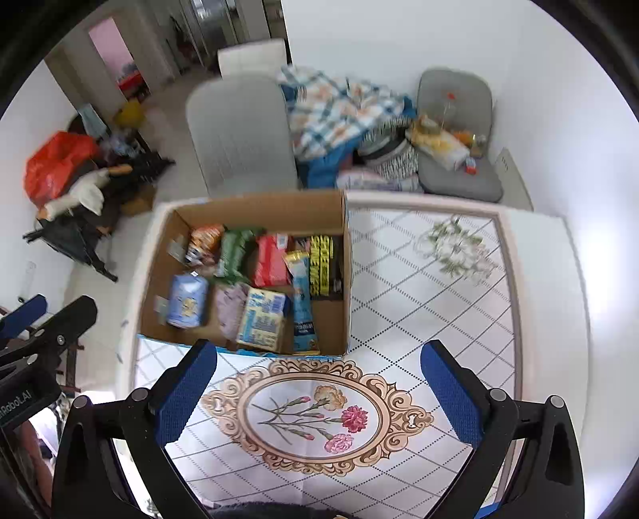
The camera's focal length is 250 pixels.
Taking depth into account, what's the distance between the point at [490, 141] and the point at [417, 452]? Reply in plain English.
My estimate is 135.5 centimetres.
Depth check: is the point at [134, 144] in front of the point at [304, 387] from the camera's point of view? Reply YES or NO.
NO.
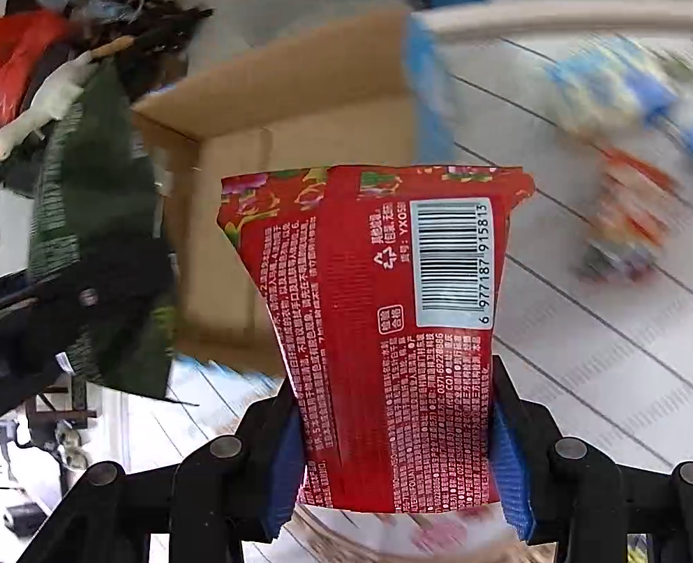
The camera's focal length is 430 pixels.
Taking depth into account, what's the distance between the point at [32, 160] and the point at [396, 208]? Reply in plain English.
My estimate is 194.7 centimetres.
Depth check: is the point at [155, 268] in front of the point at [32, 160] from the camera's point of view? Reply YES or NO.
YES.
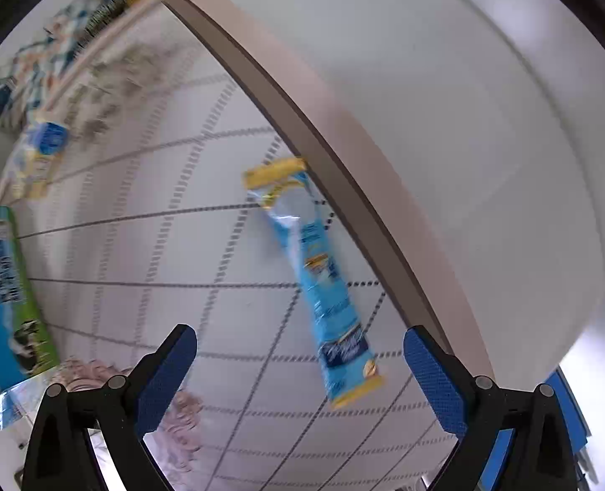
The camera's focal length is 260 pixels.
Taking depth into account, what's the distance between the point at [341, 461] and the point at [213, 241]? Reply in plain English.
My estimate is 25.1 centimetres.
